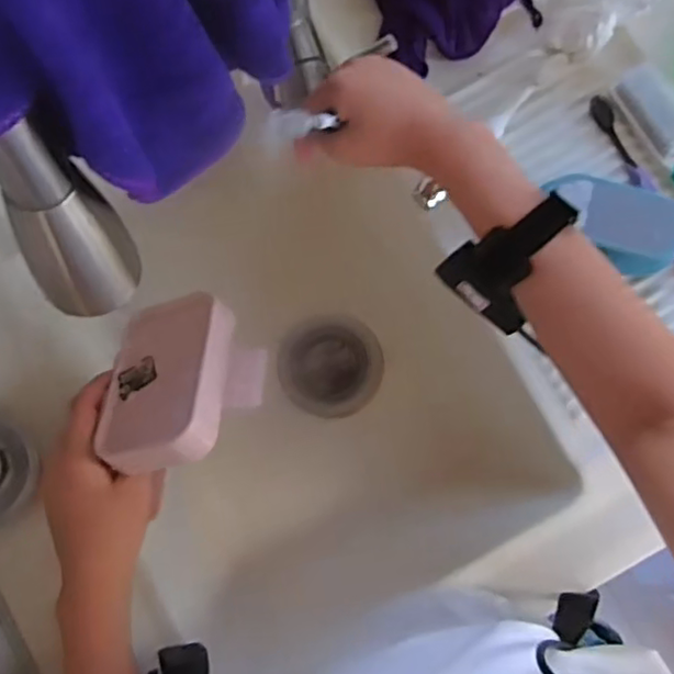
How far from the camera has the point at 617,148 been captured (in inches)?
22.40

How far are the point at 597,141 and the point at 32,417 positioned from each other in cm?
50.5

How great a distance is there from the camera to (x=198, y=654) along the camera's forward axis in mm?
464

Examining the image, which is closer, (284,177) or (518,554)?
(518,554)

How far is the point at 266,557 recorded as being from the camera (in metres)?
0.690

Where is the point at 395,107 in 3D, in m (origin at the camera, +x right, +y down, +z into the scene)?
(0.037, -0.146, 0.433)

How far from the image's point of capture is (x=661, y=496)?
370 millimetres

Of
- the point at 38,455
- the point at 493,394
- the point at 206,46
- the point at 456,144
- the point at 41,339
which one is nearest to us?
the point at 206,46

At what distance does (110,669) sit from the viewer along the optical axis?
40.4 centimetres

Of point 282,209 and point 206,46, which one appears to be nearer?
point 206,46

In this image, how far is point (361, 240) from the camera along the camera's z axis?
0.697 metres

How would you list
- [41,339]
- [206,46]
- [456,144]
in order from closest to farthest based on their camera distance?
[206,46], [456,144], [41,339]

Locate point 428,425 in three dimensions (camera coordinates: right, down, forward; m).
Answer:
(0.094, 0.091, 0.705)

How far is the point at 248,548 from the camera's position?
68.6cm

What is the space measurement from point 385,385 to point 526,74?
32.5cm

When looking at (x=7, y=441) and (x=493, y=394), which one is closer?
(x=7, y=441)

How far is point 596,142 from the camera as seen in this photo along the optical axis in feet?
1.877

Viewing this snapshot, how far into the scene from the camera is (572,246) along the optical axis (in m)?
0.409

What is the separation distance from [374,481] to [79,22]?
584mm

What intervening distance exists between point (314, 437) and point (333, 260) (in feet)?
0.624

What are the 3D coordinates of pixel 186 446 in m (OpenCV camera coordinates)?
(-0.091, 0.065, 0.406)

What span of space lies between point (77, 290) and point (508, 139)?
0.389 m

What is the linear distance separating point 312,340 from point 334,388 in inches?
2.20
